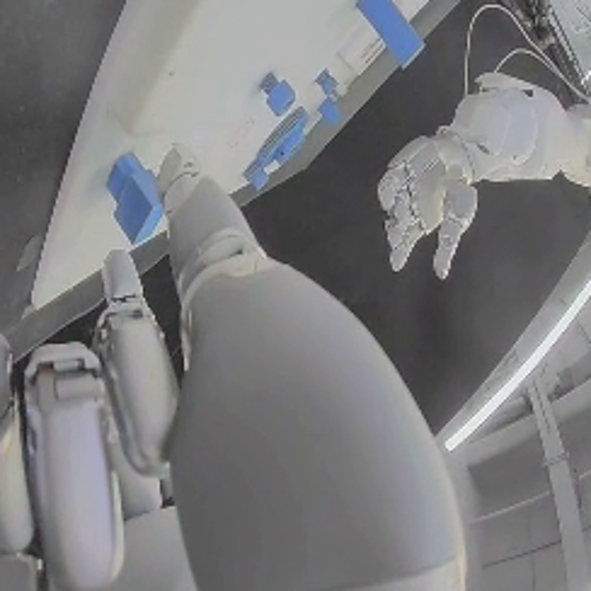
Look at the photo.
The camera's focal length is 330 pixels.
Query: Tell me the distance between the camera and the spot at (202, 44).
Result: 8.2 centimeters
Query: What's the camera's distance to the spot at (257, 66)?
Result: 12.4 centimeters
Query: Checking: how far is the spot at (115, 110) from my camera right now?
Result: 8.5 centimeters
